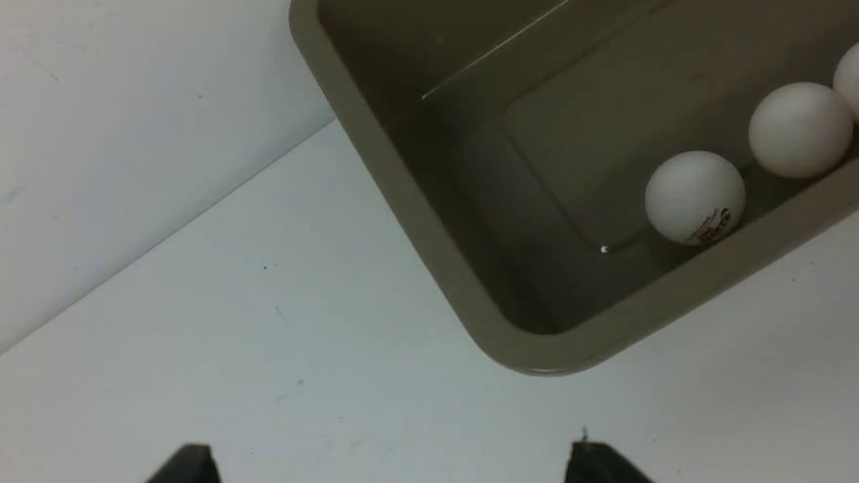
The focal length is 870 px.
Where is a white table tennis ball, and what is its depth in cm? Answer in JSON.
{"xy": [696, 189], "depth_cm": 35.3}
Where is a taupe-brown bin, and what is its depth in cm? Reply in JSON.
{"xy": [536, 58], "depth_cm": 44.3}
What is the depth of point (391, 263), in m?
0.43
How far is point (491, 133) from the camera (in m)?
0.44
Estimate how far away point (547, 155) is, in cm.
42.5
